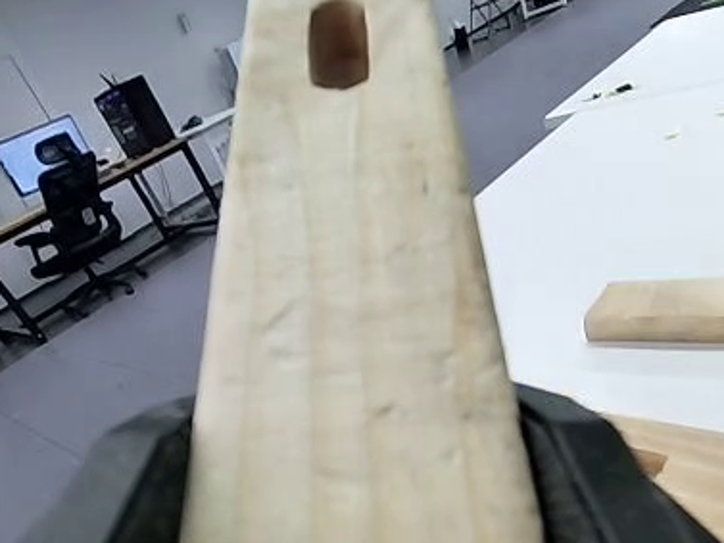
the point at (81, 501) observed depth - 0.059 m
measured depth of the point at (323, 212) - 0.093 m
camera depth of the point at (120, 526) - 0.056 m
excess range of the point at (244, 242) relative to the point at (659, 519) - 0.035 m
depth to the point at (467, 236) - 0.089 m
d(the point at (81, 501), the point at (659, 519)) - 0.061 m
